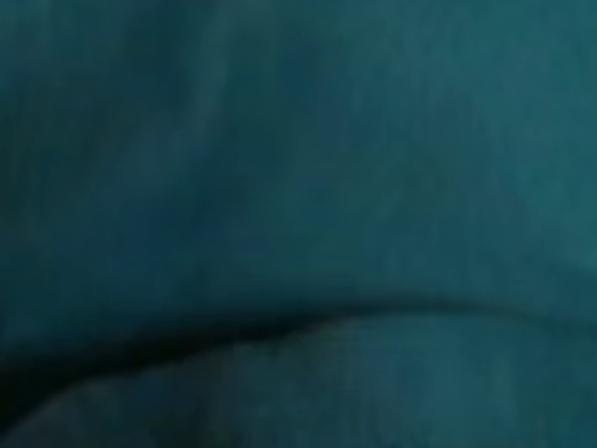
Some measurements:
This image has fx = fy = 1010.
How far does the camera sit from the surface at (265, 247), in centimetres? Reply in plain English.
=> Along the camera's viewing axis, the surface at (265, 247) is 19.4 cm out.
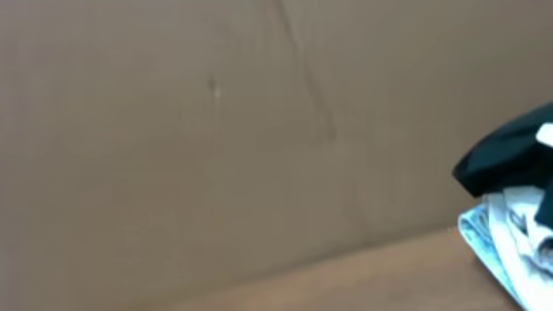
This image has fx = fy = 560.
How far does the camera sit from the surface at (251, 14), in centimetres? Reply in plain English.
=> Along the camera's viewing axis, the surface at (251, 14) is 58.7 cm out.
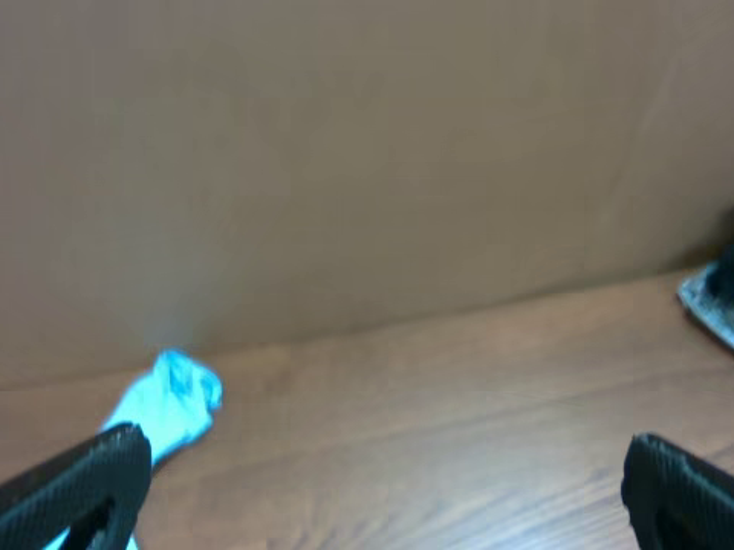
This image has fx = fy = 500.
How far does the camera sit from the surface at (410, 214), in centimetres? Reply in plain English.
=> Along the camera's viewing axis, the surface at (410, 214) is 54.4 cm out.
